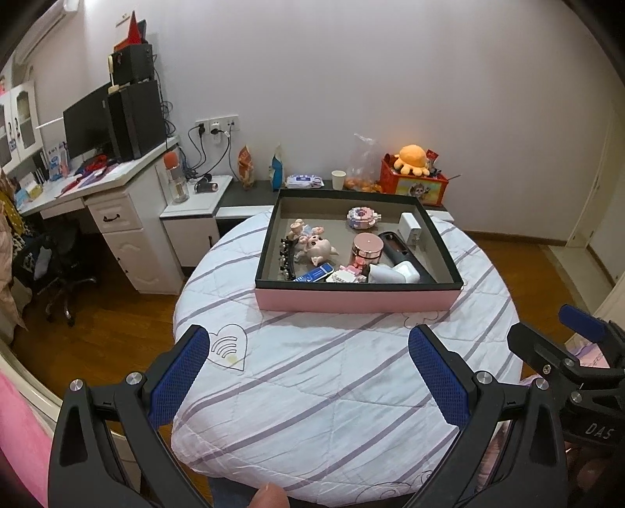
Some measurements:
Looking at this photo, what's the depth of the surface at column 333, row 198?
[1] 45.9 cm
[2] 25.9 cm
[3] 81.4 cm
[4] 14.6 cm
1

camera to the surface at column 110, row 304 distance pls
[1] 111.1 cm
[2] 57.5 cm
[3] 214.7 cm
1

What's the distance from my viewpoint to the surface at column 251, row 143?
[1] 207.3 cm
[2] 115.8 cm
2

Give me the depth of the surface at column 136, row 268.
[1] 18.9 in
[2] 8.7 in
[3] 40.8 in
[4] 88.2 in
3

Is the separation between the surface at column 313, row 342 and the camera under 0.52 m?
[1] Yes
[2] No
1

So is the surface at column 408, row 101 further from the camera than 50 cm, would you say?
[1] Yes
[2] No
1

